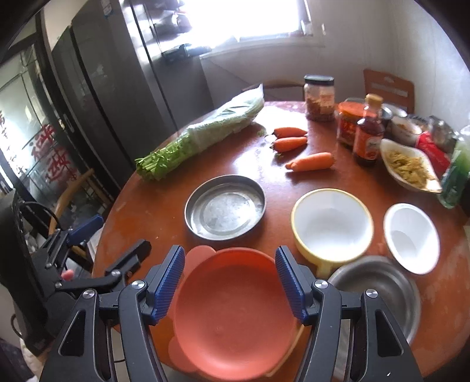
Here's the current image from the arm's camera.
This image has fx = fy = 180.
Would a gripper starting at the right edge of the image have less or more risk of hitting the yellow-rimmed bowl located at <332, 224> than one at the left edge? more
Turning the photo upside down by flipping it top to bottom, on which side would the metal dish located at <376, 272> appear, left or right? right
